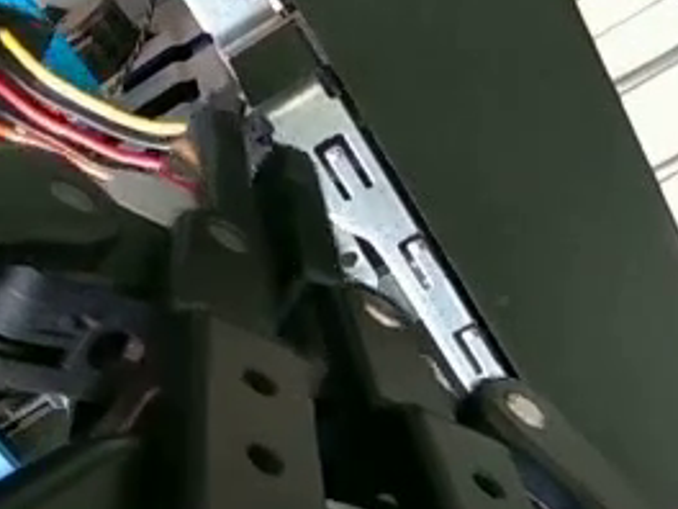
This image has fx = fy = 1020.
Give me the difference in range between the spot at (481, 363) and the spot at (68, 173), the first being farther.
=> Around 8.1cm, I think.
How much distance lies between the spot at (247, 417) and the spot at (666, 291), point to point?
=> My estimate is 11.9cm.
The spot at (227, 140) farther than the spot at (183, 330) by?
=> 5.1cm.
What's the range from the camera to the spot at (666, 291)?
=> Around 18.7cm.
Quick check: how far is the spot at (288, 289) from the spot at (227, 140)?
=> roughly 3.1cm
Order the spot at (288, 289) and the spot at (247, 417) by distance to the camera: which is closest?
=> It looks like the spot at (247, 417) is nearer.
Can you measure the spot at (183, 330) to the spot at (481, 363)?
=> I'd say 10.5cm.
